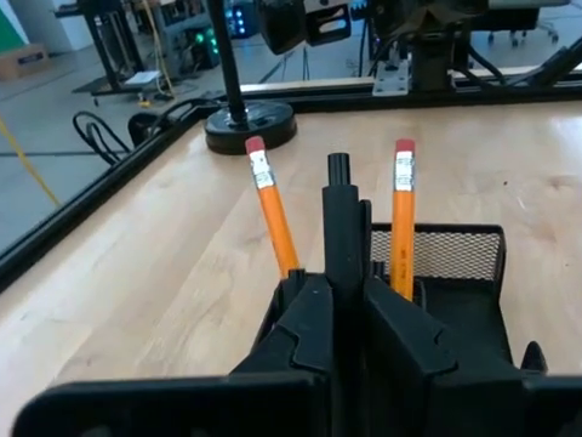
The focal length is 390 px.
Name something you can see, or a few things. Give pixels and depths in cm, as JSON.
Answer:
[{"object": "dark pen", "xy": [341, 225], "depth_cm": 10.4}]

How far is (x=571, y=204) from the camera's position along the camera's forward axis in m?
0.32

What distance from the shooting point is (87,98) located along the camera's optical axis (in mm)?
4291

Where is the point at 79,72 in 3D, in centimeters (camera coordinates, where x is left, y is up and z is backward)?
(280.4, 194.0, -533.5)

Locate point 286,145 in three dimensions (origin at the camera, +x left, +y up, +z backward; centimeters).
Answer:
(0.5, 9.5, -51.3)

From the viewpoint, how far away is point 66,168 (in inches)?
111.84

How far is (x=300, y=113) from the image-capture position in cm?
60.8

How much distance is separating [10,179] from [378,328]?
133.57 inches

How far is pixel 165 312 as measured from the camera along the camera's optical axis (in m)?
0.29

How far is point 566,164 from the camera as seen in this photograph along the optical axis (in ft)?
1.23

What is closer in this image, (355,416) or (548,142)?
(355,416)

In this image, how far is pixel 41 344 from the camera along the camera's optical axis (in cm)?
28.8

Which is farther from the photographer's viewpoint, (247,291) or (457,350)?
(247,291)

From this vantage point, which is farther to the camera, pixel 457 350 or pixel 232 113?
pixel 232 113

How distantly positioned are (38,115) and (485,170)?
470.8 centimetres

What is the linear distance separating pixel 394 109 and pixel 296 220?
292mm

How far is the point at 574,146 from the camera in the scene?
0.40 metres

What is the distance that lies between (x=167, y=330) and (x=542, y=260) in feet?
0.90
